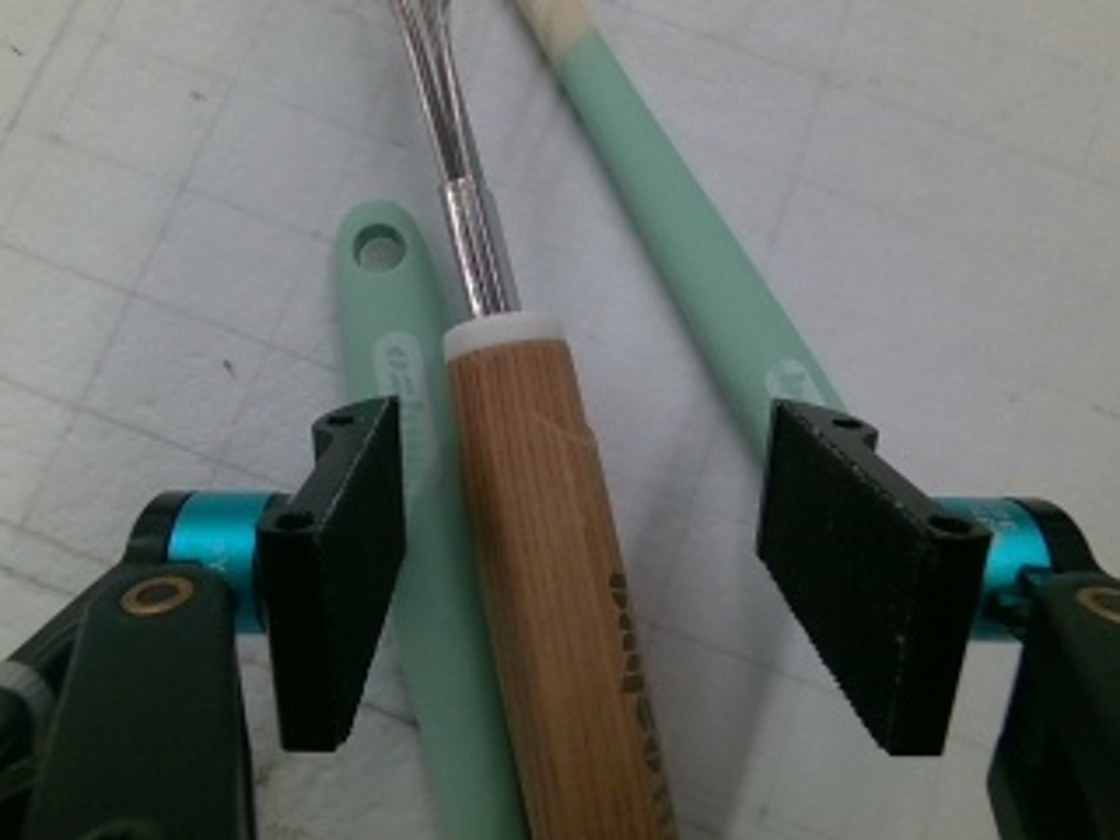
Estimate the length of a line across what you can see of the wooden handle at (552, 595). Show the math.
True size ≈ 1.8 cm
Endpoints: (488, 609), (625, 581)
Size in the image = √((625 - 488)² + (609 - 581)²) = 140 px
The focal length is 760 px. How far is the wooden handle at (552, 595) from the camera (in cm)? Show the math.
Distance = focal length · true size / size in the image = 760 · 1.8 / 140 = 9.8 cm
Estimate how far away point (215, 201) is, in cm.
12.4
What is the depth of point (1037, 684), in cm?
6.3
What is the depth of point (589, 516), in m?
0.096
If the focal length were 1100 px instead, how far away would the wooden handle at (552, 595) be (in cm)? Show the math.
Distance = focal length · true size / size in the image = 1100 · 1.8 / 140 = 14.1 cm
